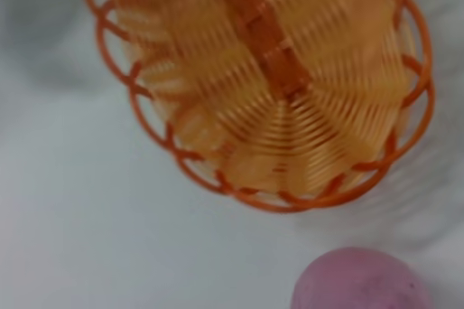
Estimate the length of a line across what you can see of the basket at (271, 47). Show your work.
Physical size: about 15.7 cm
Edges: (98, 43), (430, 43)
Apparent size = 430 - 98 = 332 px
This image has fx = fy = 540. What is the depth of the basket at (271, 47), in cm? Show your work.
Distance from the camera = focal length * physical size / apparent size = 540 * 15.7 / 332 = 25.5 cm
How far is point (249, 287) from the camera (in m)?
0.233
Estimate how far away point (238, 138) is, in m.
0.235
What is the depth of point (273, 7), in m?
0.251
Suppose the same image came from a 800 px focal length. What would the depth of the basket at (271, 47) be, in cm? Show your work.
Distance from the camera = focal length * physical size / apparent size = 800 * 15.7 / 332 = 37.8 cm
